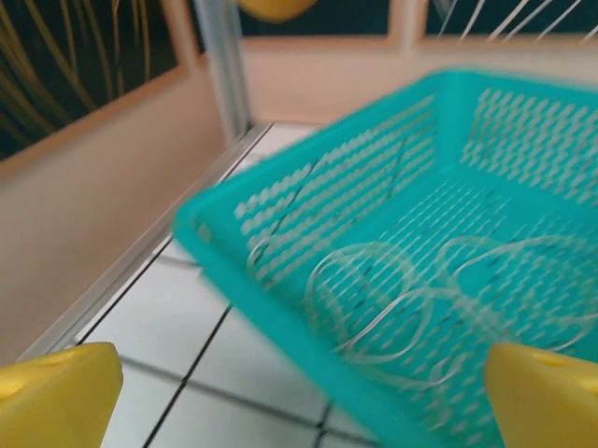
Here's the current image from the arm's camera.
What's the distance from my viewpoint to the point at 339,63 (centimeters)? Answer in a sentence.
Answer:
The point at 339,63 is at a depth of 51.5 centimeters.
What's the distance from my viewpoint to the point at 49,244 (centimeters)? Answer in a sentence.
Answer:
The point at 49,244 is at a depth of 34.1 centimeters.
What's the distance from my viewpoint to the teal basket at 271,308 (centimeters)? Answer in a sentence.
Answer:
The teal basket at 271,308 is at a depth of 16.2 centimeters.
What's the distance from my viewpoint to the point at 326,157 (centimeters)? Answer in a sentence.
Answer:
The point at 326,157 is at a depth of 29.6 centimeters.
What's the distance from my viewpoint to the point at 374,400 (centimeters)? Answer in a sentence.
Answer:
The point at 374,400 is at a depth of 12.8 centimeters.
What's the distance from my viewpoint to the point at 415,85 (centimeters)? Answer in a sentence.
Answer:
The point at 415,85 is at a depth of 35.2 centimeters.
